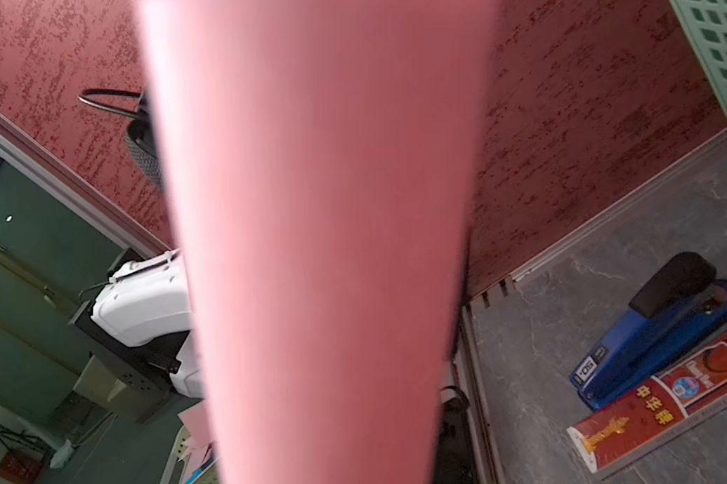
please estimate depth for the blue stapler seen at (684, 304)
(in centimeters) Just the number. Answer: 40.7
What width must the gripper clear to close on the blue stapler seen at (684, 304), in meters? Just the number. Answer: 0.057
